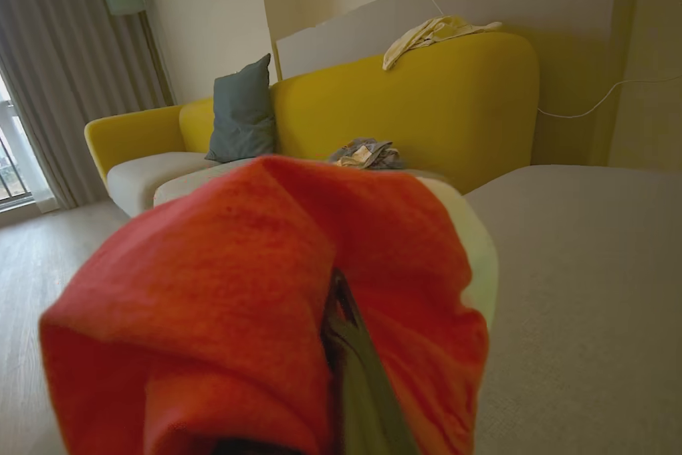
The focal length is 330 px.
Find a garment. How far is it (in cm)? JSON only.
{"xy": [364, 154], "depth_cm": 88.8}
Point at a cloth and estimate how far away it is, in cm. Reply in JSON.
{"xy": [441, 29], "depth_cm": 92.3}
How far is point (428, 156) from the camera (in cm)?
91.7
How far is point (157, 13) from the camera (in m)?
2.728
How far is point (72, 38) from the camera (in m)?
2.566
